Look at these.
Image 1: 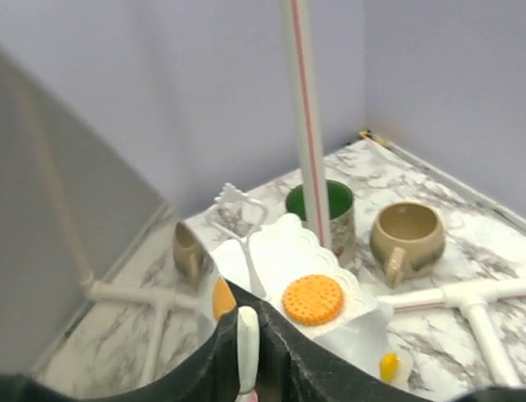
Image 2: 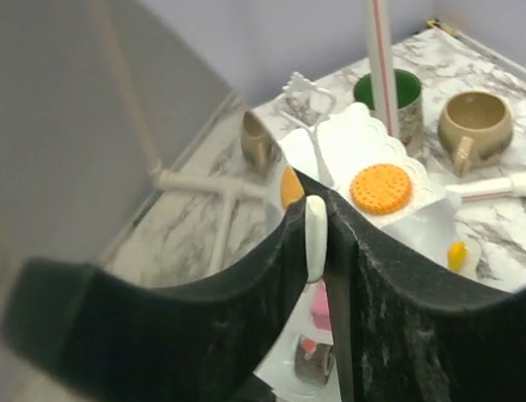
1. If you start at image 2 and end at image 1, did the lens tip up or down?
Up.
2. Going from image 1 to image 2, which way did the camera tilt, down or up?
Down.
